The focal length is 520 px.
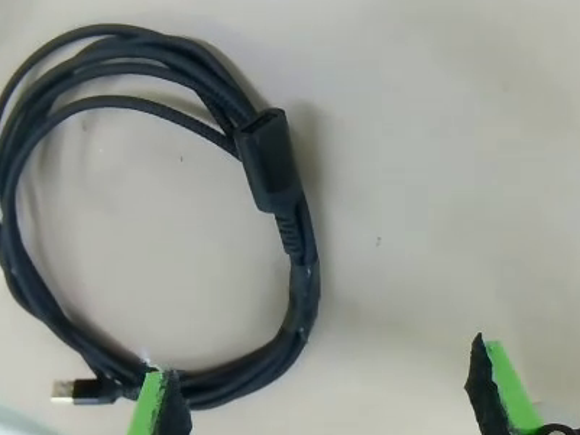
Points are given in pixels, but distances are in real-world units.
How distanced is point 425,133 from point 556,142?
49 mm

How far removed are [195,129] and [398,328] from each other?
120 millimetres

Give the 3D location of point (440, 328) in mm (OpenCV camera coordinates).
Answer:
(65, 48, 218)

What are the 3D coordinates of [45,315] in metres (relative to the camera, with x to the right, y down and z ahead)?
(-0.118, 0.045, 0.230)

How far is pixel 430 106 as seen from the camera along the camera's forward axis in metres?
0.178

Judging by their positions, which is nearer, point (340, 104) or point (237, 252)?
point (340, 104)

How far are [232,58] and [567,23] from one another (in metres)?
0.119

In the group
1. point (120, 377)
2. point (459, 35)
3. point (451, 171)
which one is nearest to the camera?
point (459, 35)

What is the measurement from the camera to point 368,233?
0.667 feet

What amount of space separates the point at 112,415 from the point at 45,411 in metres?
0.052

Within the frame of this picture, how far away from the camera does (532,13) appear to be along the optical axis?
0.156 metres

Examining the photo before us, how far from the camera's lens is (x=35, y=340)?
0.861 feet

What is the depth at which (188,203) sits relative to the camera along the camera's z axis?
0.689 feet

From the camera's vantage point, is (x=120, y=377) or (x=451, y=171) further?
(x=120, y=377)

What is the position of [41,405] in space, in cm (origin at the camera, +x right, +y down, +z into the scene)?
(-15.8, 11.4, 28.9)

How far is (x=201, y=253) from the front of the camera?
0.720ft

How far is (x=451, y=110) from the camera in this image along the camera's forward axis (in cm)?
17.7

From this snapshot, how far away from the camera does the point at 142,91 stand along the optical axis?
0.190 meters

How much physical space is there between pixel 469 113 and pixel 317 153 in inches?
2.25

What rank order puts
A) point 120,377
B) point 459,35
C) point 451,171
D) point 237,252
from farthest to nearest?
point 120,377, point 237,252, point 451,171, point 459,35

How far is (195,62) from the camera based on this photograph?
0.176 m

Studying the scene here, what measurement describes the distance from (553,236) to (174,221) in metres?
0.154

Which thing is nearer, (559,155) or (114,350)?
(559,155)
